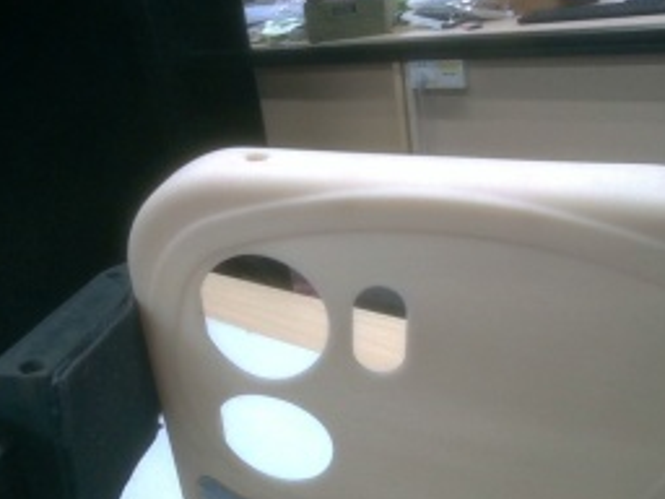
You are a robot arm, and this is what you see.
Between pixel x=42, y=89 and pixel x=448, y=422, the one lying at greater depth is pixel x=42, y=89.
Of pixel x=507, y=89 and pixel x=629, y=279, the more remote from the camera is pixel x=507, y=89.
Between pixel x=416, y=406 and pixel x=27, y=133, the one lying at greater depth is pixel x=27, y=133.
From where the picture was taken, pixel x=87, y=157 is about 1.39 metres away.
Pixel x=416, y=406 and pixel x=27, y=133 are 1.38 metres apart.
